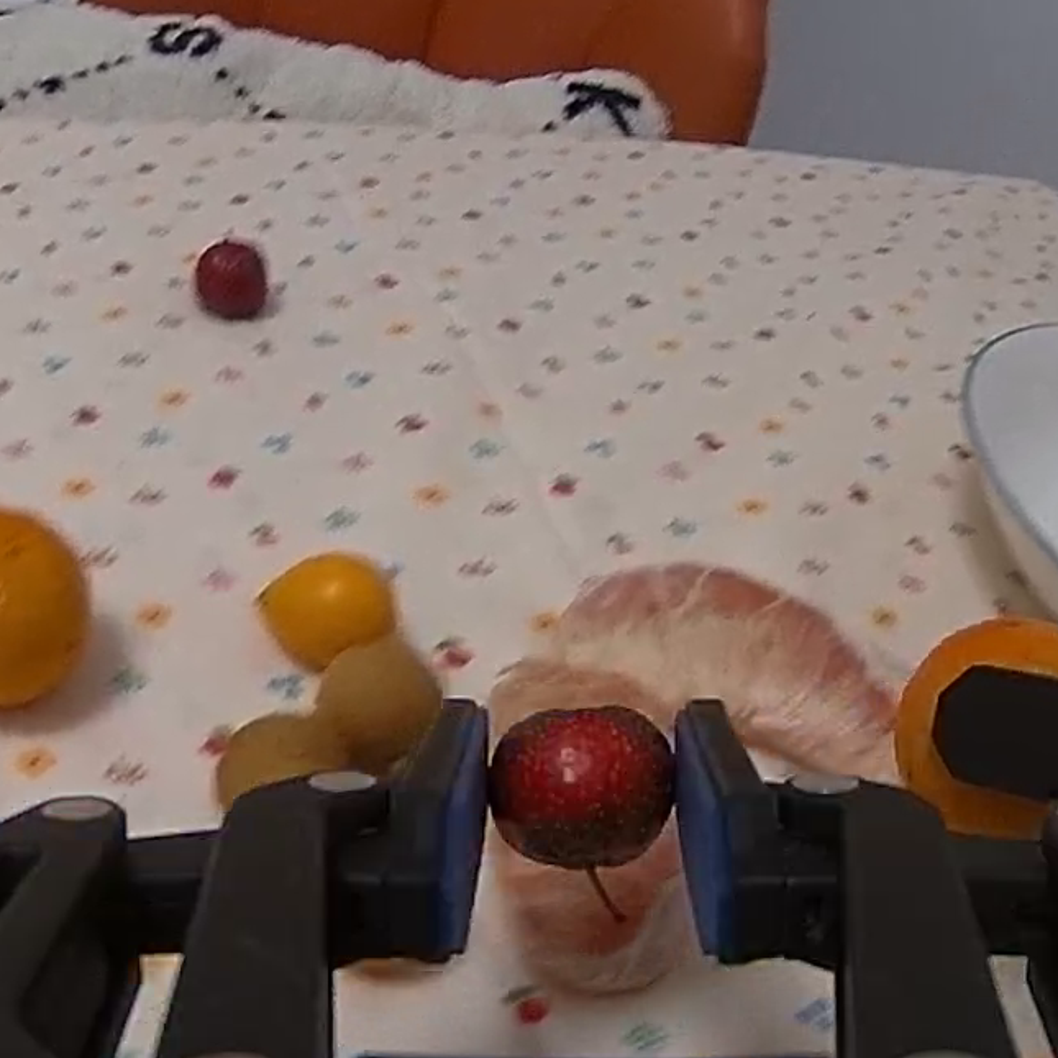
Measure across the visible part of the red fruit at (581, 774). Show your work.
Physical size ≈ 1.9 cm
Edges: (581, 709), (581, 868)
Size in the image = 868 − 709 = 159 px
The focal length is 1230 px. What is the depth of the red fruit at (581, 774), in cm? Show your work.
Depth = focal length × physical size ÷ size in the image = 1230 × 1.9 ÷ 159 = 14.7 cm
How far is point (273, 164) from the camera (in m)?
0.465
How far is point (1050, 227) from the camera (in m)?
0.597
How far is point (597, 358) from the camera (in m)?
0.384
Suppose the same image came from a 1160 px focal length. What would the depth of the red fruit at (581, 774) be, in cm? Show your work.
Depth = focal length × physical size ÷ size in the image = 1160 × 1.9 ÷ 159 = 13.9 cm
